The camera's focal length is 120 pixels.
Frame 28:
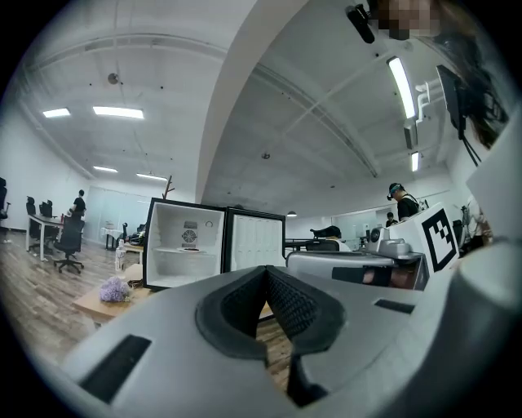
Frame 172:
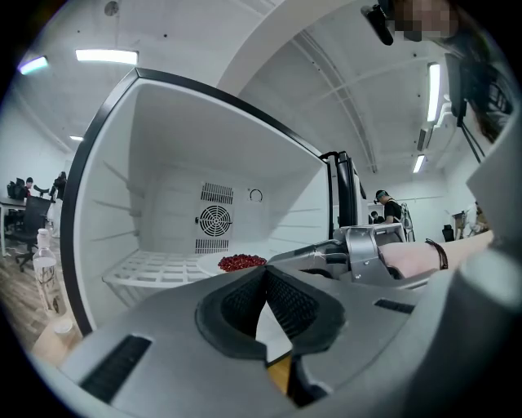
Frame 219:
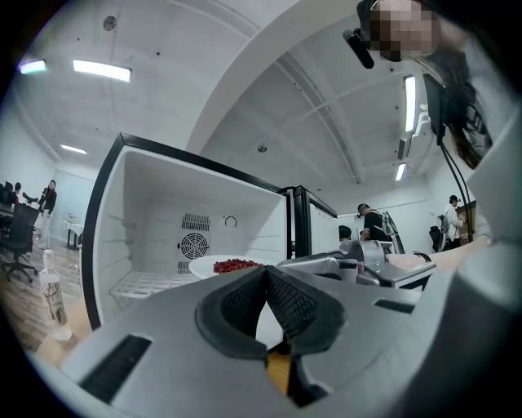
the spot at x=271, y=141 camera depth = 2.86 m
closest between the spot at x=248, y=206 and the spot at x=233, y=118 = The spot at x=248, y=206
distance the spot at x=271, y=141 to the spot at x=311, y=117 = 1.11 m
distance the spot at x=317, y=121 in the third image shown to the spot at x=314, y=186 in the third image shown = 3.13 m
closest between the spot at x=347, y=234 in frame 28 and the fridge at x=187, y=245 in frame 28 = The fridge at x=187, y=245 in frame 28
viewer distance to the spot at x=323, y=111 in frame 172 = 2.08 m
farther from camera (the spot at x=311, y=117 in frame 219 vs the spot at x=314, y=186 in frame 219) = The spot at x=314, y=186 in frame 219
